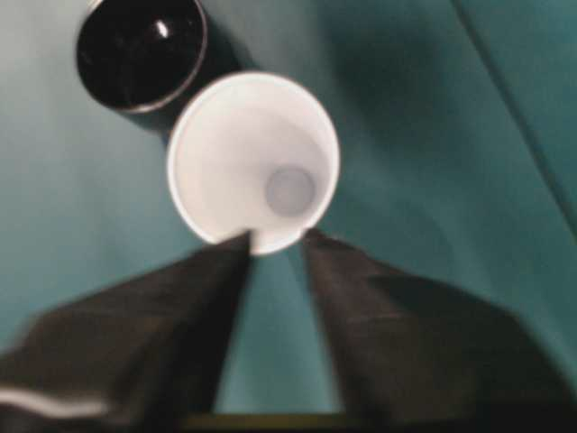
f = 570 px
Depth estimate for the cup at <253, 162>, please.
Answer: 30.8 cm
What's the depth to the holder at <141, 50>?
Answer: 31.9 cm
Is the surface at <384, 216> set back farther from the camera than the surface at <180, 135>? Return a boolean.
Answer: true
